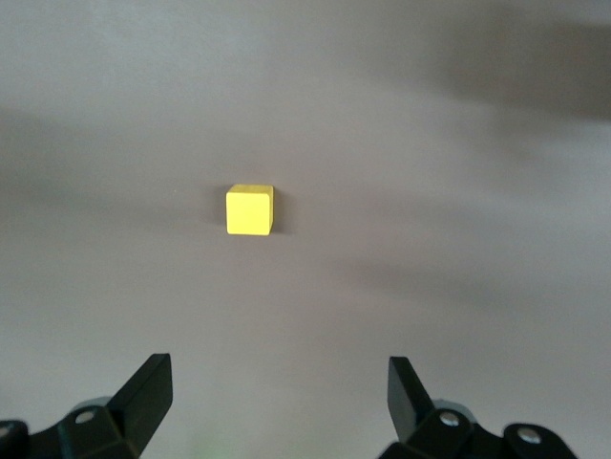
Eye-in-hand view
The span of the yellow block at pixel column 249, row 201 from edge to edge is 2.1 inches.
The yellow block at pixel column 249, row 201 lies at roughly 16.6 inches from the camera.
